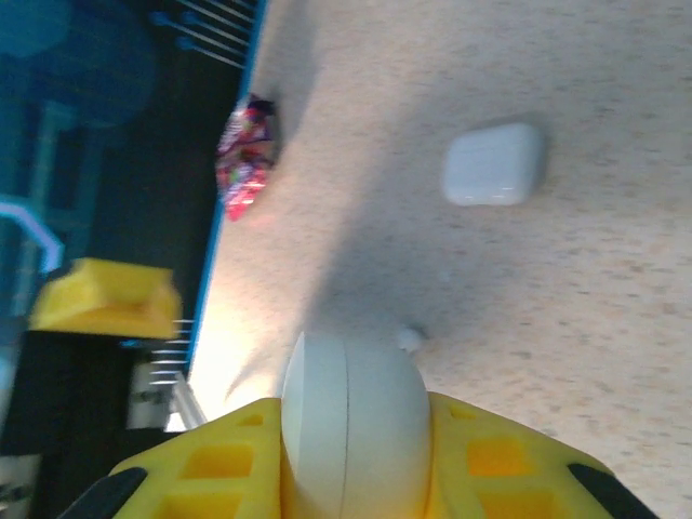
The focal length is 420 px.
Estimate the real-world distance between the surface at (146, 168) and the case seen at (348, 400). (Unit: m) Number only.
0.665

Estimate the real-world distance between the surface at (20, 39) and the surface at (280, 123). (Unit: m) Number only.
0.348

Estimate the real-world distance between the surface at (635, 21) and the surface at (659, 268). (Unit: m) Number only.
0.120

